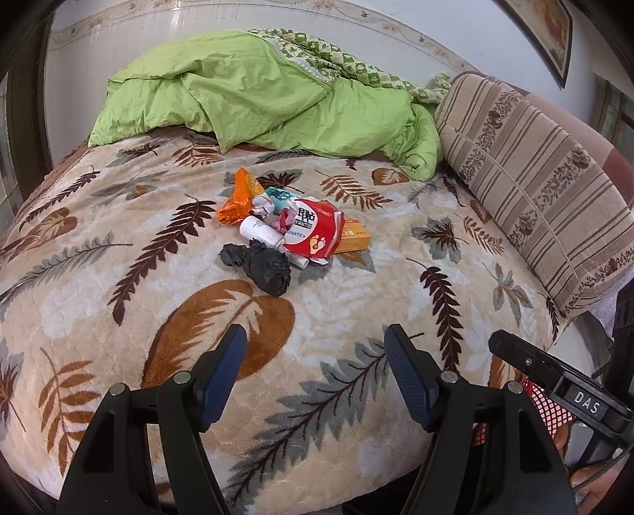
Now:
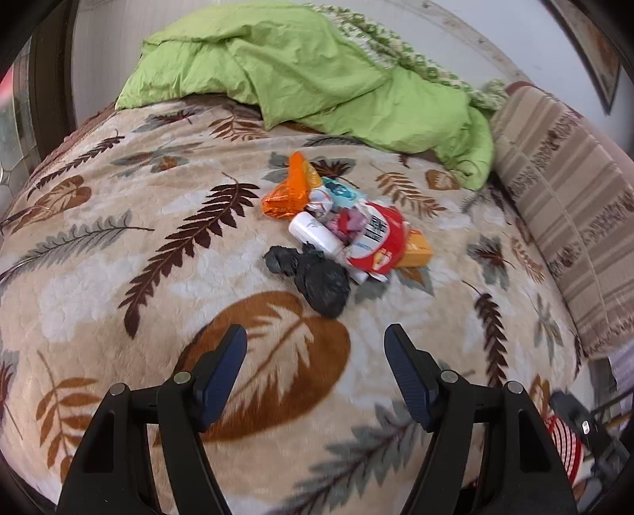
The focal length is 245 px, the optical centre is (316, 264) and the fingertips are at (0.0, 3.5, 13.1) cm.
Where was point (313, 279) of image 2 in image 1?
[255, 263]
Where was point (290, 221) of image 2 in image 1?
[240, 225]
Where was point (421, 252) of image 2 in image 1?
[357, 236]
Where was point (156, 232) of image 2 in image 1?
[134, 246]
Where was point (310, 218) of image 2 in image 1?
[255, 220]
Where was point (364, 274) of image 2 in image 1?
[305, 260]
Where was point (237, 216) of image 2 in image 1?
[199, 227]
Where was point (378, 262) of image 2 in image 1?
[314, 247]
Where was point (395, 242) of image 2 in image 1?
[327, 228]
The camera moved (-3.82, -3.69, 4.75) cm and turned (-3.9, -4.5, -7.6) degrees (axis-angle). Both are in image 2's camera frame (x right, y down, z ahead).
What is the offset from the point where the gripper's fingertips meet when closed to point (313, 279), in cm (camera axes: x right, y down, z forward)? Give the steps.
Same point in image 1: (255, 263)
Lens distortion: small
With the camera's turn undone = (255, 263) rotated by (3.9, 4.5, 7.6) degrees = (277, 240)
Disparity in y = 240 - 279 = -39 px
Pixels from centre = 240 - 264 = -24 px
Depth = (focal length × move down - pixels from centre × move ahead) / disparity = (245 × (-3.69) - (-24) × 4.75) / (-39) = (-904.05 - (-114)) / (-39) = -790.05 / (-39) = 20.3 cm
Right of the camera = (x - centre x) × depth / focal length = (313 - 316) × 20.3 / 245 = -0.2 cm
Down from the camera = (y - centre y) × depth / focal length = (279 - 264) × 20.3 / 245 = 1.2 cm
From the fingertips = (right, down, depth) - fingertips = (-0.2, 1.2, 20.3) - (0.0, 3.5, 13.1) = (-0.2, -2.3, 7.2) cm
Would closing now pinch that exact spot? no
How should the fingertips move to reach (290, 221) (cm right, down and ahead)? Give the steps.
Same point in image 1: (240, 225)
Lens distortion: too large to triangulate
Estimated depth ≈ 28.4 cm
Right of the camera = (x - centre x) × depth / focal length = (290 - 316) × 28.4 / 245 = -3.0 cm
Down from the camera = (y - centre y) × depth / focal length = (221 - 264) × 28.4 / 245 = -5.0 cm
From the fingertips = (right, down, depth) - fingertips = (-3.0, -5.0, 28.4) - (0.0, 3.5, 13.1) = (-3.0, -8.5, 15.3) cm
Would closing now pinch that exact spot? no
